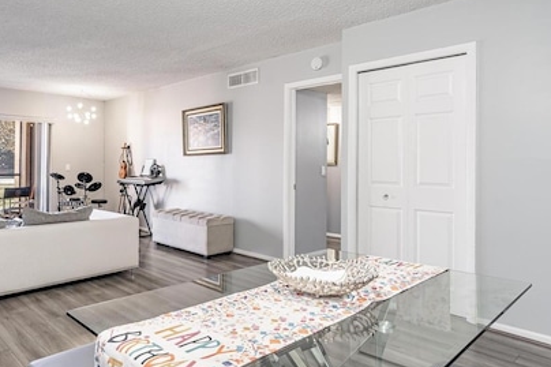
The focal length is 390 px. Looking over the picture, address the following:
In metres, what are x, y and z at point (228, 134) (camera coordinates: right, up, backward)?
(-0.68, 0.68, -5.35)

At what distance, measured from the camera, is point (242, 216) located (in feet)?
17.3

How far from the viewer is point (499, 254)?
320 centimetres

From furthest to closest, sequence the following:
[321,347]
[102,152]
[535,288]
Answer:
[102,152], [535,288], [321,347]

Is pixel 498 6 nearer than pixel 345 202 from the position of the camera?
Yes

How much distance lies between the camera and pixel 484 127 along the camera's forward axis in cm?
322

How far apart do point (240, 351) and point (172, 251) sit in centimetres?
457

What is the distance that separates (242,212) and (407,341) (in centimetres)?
406

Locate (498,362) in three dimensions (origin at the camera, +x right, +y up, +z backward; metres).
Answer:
(1.34, -1.09, -2.74)

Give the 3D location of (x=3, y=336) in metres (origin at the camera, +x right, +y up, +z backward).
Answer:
(-1.91, -1.07, -2.54)

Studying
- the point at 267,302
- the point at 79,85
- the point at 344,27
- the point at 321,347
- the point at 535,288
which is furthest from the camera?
the point at 79,85

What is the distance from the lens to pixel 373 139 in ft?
12.5

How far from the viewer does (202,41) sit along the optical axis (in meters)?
3.99

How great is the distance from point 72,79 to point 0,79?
113cm

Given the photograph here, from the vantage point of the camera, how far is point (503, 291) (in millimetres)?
1841

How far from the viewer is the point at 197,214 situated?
5.44 m

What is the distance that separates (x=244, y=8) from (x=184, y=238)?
10.3ft

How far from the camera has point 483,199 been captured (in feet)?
10.7

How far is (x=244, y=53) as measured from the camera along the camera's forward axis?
14.9 ft

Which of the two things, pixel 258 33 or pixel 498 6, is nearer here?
pixel 498 6

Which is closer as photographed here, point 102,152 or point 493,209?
point 493,209

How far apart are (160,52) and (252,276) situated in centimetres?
345

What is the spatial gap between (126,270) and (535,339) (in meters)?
3.59
